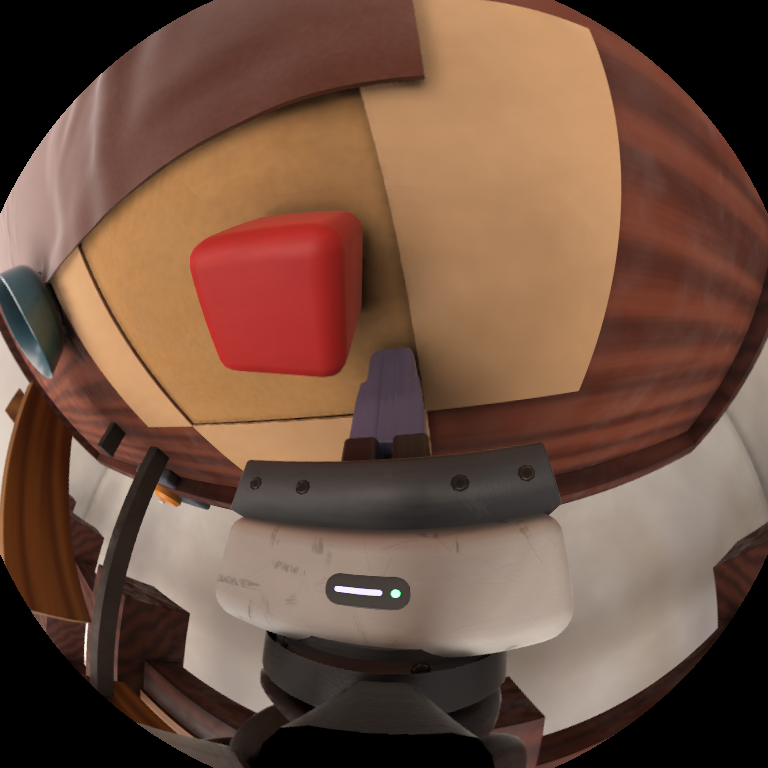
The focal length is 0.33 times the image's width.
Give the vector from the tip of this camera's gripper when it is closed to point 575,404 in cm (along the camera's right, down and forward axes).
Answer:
(14.0, 1.9, 2.4)

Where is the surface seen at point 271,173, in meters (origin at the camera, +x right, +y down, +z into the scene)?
(-0.046, -0.085, 0.070)

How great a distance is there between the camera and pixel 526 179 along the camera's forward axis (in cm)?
6.4

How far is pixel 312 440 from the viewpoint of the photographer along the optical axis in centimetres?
19.0

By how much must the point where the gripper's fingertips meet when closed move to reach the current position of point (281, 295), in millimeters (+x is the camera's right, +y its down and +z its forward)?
(-34, -19, -72)

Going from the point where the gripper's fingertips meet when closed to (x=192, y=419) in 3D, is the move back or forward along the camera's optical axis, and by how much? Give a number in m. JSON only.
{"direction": "forward", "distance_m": 0.063}

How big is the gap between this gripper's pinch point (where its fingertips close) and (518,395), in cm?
7.9

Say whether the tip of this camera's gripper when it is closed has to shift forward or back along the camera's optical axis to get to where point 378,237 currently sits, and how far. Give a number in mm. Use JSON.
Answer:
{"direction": "back", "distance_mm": 40}

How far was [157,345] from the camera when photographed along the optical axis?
0.133 meters

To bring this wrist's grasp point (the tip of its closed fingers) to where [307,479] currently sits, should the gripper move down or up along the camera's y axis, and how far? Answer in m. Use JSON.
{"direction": "down", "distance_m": 0.031}

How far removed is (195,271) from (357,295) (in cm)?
5.7

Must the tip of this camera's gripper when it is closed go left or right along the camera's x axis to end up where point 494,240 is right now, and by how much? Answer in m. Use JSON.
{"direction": "right", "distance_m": 0.037}

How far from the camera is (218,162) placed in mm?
62

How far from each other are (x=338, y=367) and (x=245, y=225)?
0.057 metres

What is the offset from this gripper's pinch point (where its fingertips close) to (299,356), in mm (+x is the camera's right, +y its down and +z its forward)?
(-32, -5, -59)

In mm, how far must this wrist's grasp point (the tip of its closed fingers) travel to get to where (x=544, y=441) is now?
157

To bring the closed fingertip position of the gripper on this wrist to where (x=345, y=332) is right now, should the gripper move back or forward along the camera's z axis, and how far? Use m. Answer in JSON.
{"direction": "back", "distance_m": 0.057}

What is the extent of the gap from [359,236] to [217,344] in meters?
0.060

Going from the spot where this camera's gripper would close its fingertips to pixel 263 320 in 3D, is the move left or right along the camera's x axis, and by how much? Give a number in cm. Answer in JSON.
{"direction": "left", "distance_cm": 4.1}

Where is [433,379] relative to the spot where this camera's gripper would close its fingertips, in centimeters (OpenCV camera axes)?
(2.0, 0.1, 0.7)
